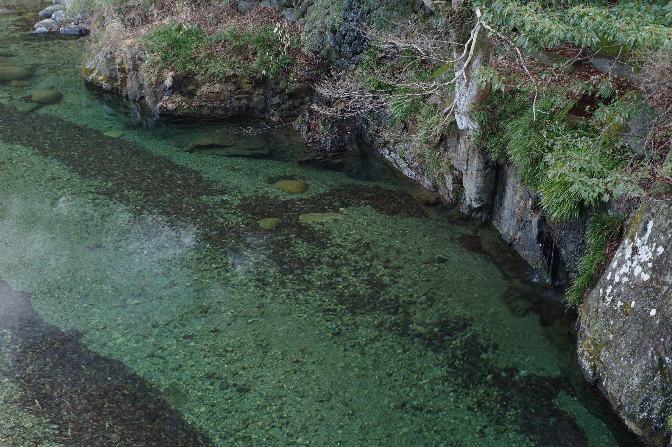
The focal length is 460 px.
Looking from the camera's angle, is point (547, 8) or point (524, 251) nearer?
point (547, 8)

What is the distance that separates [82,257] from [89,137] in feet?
13.9

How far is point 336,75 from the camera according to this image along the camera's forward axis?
970 centimetres

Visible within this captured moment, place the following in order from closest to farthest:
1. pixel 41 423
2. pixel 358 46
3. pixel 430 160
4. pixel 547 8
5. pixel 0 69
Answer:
1. pixel 41 423
2. pixel 547 8
3. pixel 430 160
4. pixel 358 46
5. pixel 0 69

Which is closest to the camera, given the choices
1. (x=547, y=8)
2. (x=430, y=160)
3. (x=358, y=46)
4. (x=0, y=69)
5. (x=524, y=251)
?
(x=547, y=8)

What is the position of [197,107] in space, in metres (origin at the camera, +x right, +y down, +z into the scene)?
(-3.07, -2.56, 10.24)

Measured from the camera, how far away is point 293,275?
5930 millimetres

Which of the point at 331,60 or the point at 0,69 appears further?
the point at 0,69

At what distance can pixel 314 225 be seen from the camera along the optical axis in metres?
6.99

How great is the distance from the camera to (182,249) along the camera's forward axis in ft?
20.6

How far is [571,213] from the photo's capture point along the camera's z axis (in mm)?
5105

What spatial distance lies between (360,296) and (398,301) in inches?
18.0

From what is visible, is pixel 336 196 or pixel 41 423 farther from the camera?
pixel 336 196

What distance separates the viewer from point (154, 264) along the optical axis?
5.97 m

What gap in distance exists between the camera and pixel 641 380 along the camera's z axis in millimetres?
3900

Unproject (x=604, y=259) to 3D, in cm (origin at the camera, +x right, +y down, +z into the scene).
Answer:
(278, 37, 479)

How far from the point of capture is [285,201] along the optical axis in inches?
300

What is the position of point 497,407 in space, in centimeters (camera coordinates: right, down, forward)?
(149, 170, 426)

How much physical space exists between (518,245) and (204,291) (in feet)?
13.9

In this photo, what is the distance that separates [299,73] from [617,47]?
20.3 feet

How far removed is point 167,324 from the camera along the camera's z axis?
5.07 metres

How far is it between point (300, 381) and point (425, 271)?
236 cm

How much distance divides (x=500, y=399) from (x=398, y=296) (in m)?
1.68
